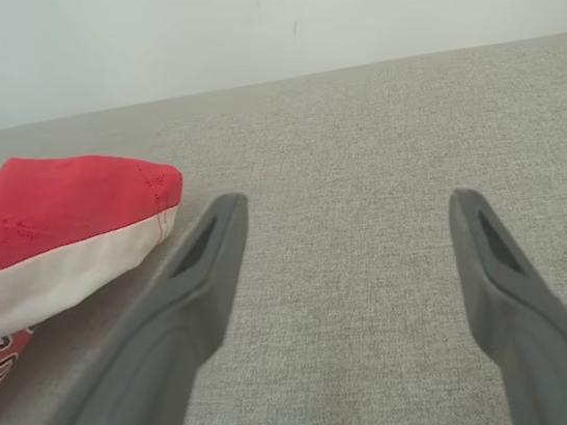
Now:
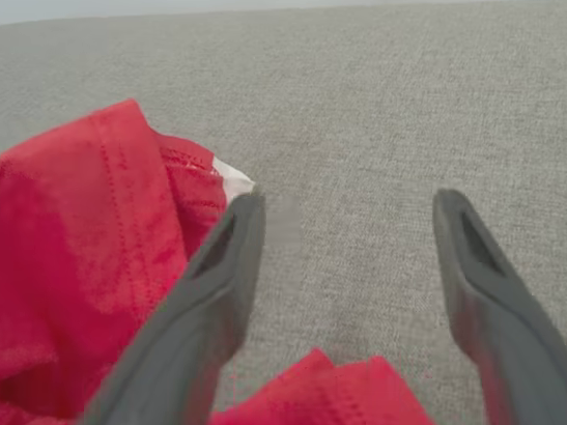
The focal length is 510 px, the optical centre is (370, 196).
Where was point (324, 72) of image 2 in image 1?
[136, 141]
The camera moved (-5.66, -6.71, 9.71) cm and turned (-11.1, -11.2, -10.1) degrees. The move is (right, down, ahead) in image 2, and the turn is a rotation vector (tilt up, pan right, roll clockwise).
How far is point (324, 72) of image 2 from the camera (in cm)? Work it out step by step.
Match in image 1: (136, 141)
Lens distortion: small
Without the rotation = (136, 141) rotated by (11.1, 11.2, 10.1) degrees = (261, 13)
Disparity in x = 261 − 324 = -63 px
Pixels from centre = 261 − 370 = -109 px
Depth = (focal length × move right − pixels from centre × move ahead) / disparity = (510 × (-5.66) − (-109) × 9.71) / (-63) = (-2886.6 − (-1058.39)) / (-63) = -1828.21 / (-63) = 29.0 cm
